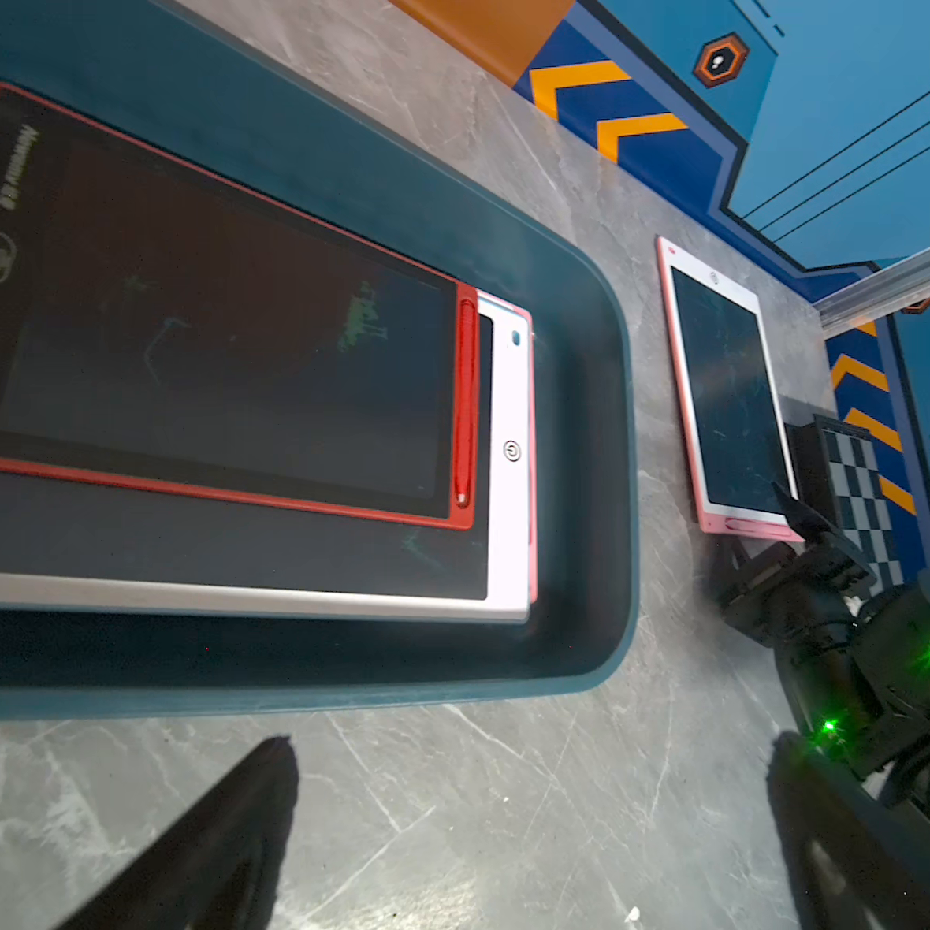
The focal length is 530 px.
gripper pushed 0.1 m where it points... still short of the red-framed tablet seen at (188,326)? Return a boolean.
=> true
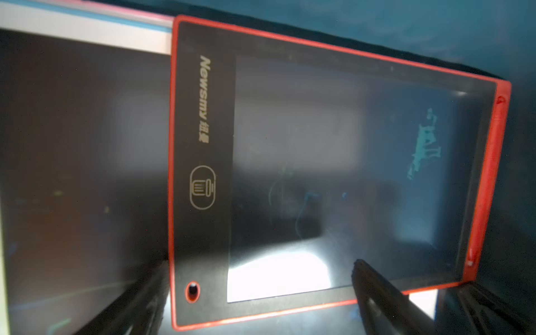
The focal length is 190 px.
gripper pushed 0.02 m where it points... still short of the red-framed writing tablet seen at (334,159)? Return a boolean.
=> true
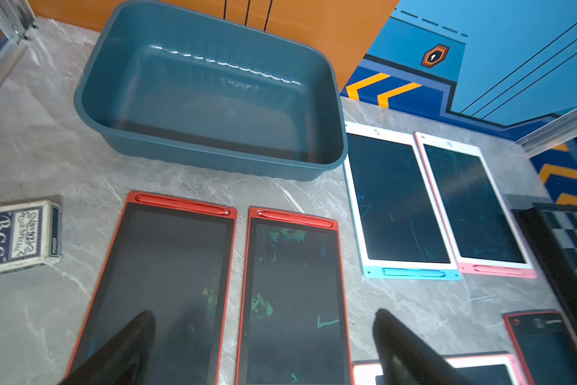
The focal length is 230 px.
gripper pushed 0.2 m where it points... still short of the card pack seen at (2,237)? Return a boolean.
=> false
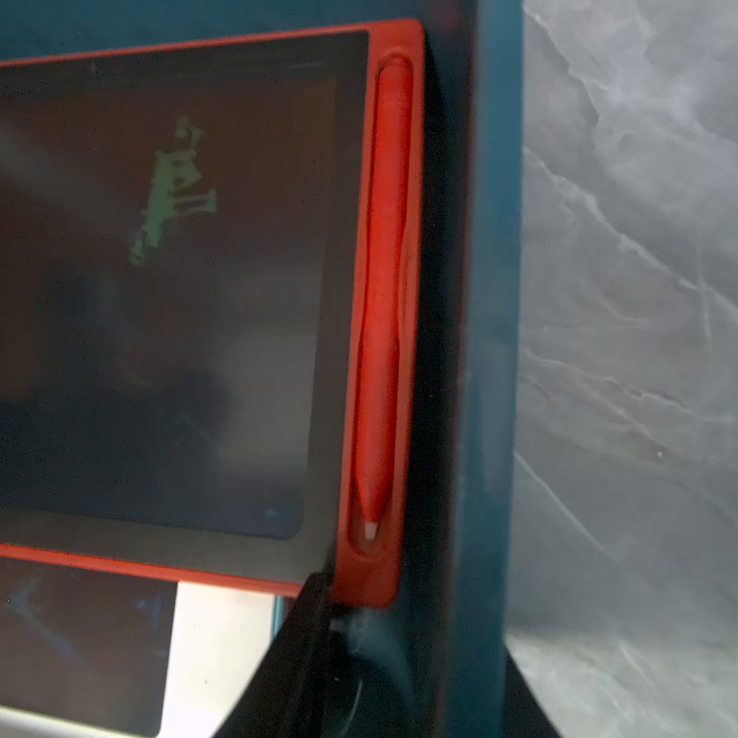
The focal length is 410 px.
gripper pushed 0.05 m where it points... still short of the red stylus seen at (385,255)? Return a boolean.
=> false
